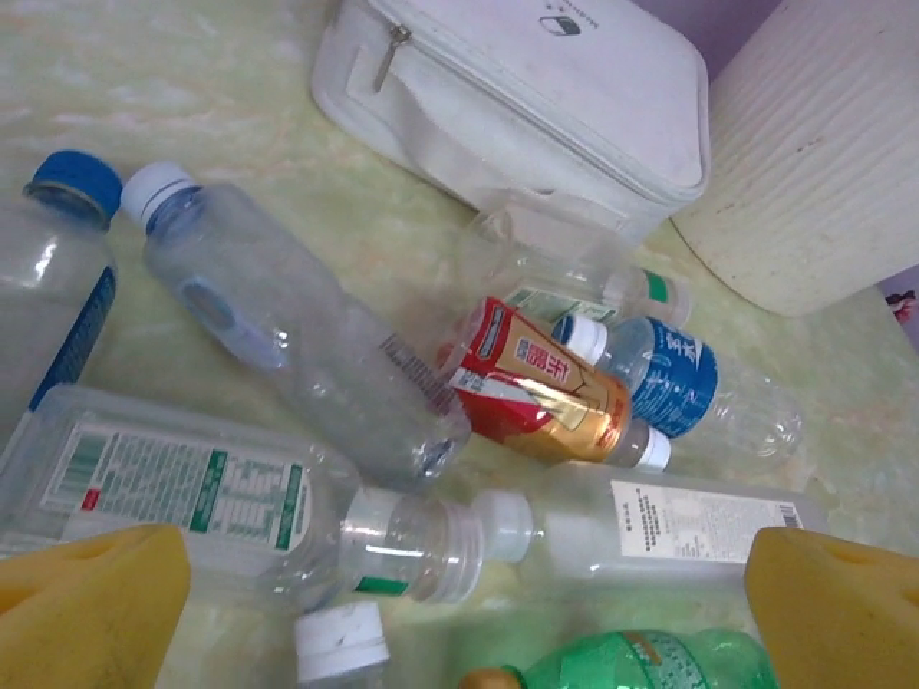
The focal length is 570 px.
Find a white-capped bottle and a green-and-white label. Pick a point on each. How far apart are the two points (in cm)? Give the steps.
White-capped bottle: at (253, 286), depth: about 23.2 cm
Green-and-white label: at (138, 474), depth: about 16.9 cm
Gap across the image: about 6.4 cm
Depth gap = 23.2 - 16.9 = 6.3 cm
Total distance = sqrt(gap across the image^2 + depth gap^2) = sqrt(6.4^2 + 6.3^2) = 9.0 cm
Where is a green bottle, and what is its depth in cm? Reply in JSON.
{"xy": [712, 659], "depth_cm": 24.6}
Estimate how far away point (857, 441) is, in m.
0.467
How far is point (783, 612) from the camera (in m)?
0.084
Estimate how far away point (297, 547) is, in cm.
18.3
